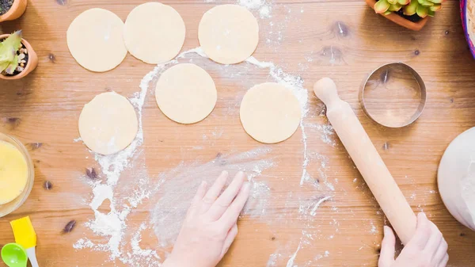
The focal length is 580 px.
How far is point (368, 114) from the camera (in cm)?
94.2
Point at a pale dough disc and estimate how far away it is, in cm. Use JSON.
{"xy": [108, 123], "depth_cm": 95.4}
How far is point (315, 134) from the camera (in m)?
0.962
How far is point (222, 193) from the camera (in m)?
0.950
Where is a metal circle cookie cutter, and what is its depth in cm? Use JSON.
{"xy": [384, 80], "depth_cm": 96.4}
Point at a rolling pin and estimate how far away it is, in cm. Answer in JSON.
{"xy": [367, 160], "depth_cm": 91.0}
